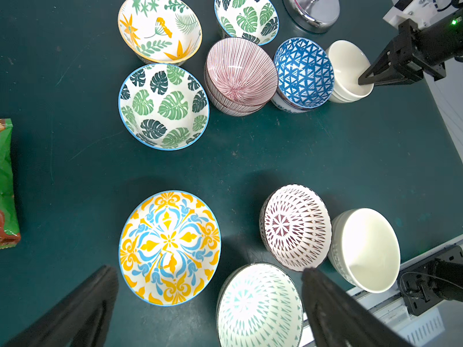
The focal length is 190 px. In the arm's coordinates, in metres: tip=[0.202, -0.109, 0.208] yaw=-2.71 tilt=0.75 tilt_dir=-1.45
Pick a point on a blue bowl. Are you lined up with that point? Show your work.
Blue bowl: pixel (302, 70)
Where the gripper would land if lowered straight down: (173, 240)
Gap right in the image ≈ 0.226 m
Gap up in the image ≈ 0.279 m
Image right, in the arm's axes = (cos(yaw), sin(yaw)) = (cos(-2.71), sin(-2.71)) = (-0.908, -0.418)
Image up, in the arm's axes = (-sin(yaw), cos(yaw)) = (0.418, -0.908)
Move = gap right × image right + gap up × image up = 0.226 × (-0.908, -0.418) + 0.279 × (0.418, -0.908) = (-0.089, -0.348) m
New position = tip + move = (0.202, -0.109) + (-0.089, -0.348) = (0.113, -0.457) m
Length of the move = √((-0.089)² + (-0.348)²) = 0.359 m
Lined up (within 0.02 m)? 0.359 ≥ 0.02, so no
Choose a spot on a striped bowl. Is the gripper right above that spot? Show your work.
Striped bowl: pixel (240, 71)
Where the gripper would land if lowered straight down: (173, 240)
Gap right in the image ≈ 0.101 m
Gap up in the image ≈ 0.254 m
Image right, in the arm's axes = (cos(yaw), sin(yaw)) = (cos(-2.71), sin(-2.71)) = (-0.908, -0.418)
Image up, in the arm's axes = (-sin(yaw), cos(yaw)) = (0.418, -0.908)
Move = gap right × image right + gap up × image up = 0.101 × (-0.908, -0.418) + 0.254 × (0.418, -0.908) = (0.014, -0.273) m
New position = tip + move = (0.202, -0.109) + (0.014, -0.273) = (0.216, -0.382) m
Length of the move = √(0.014² + (-0.273)²) = 0.273 m
Lined up (within 0.02 m)? 0.273 ≥ 0.02, so no
